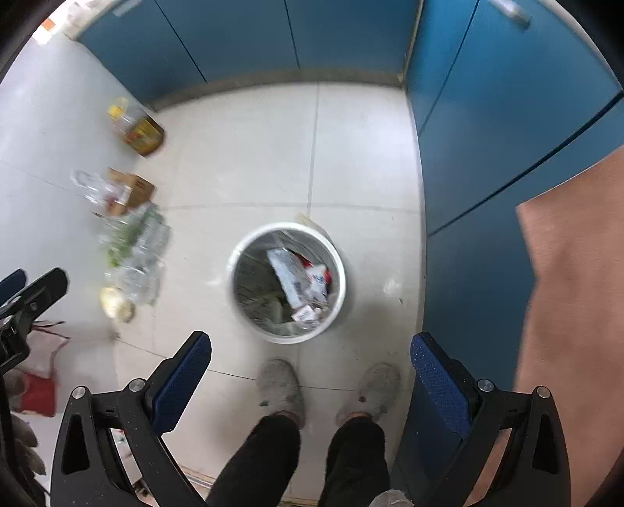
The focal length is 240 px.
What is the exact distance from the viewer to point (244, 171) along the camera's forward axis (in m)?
0.679

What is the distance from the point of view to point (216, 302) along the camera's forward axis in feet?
2.110

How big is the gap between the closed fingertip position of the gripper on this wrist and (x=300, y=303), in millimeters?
398

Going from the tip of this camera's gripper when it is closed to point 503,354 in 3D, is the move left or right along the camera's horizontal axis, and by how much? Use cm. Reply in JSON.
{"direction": "right", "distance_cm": 25.9}

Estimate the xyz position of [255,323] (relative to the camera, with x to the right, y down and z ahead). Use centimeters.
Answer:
(-11.7, 12.8, 49.6)

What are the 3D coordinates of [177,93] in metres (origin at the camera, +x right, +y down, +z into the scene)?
(-0.575, -0.738, 0.731)

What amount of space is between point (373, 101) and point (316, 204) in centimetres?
42.8

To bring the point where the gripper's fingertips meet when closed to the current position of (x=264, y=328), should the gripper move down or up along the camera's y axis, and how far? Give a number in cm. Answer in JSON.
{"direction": "down", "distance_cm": 10.1}

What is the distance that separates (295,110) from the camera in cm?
68.1

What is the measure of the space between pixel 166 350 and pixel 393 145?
38.13 inches

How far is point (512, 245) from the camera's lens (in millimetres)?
237

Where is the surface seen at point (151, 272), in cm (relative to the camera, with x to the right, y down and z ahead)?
(-51.6, 2.8, 66.2)

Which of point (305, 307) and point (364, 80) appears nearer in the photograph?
point (305, 307)

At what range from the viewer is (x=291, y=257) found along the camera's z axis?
1.778 ft

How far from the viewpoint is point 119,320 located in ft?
2.269

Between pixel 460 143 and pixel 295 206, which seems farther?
pixel 295 206

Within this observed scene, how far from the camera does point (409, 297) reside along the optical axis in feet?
1.943

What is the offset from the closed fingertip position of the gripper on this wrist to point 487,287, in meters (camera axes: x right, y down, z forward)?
(0.277, 0.000, 0.172)

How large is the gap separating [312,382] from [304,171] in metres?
0.593

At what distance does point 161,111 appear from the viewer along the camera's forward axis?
30.67 inches

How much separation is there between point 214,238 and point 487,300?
680mm

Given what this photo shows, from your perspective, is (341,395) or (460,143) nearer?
(460,143)

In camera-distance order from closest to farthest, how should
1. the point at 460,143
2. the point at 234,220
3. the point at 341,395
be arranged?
the point at 460,143, the point at 341,395, the point at 234,220

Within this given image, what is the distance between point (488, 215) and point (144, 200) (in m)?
0.959

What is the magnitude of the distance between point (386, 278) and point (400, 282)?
0.128 feet

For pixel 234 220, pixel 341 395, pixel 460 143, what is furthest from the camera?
pixel 234 220

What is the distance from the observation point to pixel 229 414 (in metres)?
0.590
